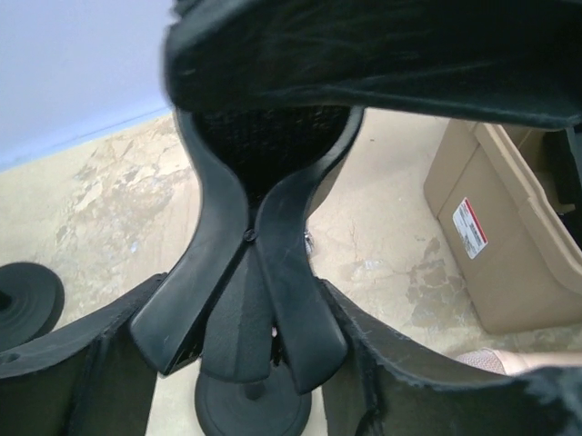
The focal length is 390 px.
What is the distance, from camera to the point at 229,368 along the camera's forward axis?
0.090m

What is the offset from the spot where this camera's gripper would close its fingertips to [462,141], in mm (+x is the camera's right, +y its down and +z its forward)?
(187, -101, 250)

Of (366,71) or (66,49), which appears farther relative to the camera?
(66,49)

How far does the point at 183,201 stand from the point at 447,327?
13.46 inches

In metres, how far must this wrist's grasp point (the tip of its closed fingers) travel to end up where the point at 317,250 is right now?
0.323

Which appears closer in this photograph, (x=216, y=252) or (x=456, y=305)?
(x=216, y=252)

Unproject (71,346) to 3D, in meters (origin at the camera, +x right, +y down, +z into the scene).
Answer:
(-0.045, 0.026, 0.076)

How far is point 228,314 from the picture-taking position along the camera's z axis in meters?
0.091

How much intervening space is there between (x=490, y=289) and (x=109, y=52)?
1.772 ft

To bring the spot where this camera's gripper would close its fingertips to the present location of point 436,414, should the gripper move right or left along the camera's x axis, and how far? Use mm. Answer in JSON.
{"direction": "right", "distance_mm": 38}

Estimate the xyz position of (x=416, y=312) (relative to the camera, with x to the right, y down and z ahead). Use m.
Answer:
(0.133, 0.102, 0.427)

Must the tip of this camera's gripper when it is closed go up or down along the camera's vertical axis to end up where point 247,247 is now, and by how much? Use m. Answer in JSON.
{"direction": "up", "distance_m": 0.018}

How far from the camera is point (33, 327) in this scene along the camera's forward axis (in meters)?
0.382

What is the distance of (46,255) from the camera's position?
0.444 meters

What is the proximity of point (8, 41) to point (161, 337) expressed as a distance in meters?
0.520

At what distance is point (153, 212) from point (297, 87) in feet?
1.504

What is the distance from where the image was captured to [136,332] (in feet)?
0.309

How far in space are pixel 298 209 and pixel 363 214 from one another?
409 mm

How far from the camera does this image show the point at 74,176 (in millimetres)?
513

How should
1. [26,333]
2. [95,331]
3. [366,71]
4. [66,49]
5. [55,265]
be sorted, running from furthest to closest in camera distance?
[66,49]
[55,265]
[26,333]
[95,331]
[366,71]

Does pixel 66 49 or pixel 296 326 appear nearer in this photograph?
pixel 296 326

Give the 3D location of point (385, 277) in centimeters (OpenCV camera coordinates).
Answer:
(10.5, 6.7, 45.0)

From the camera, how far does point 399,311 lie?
42.8 cm

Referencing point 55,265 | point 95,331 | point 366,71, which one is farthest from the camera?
point 55,265

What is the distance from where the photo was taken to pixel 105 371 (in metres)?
0.083

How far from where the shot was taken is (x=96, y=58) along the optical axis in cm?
50.5

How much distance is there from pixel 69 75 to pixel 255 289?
1.779 feet
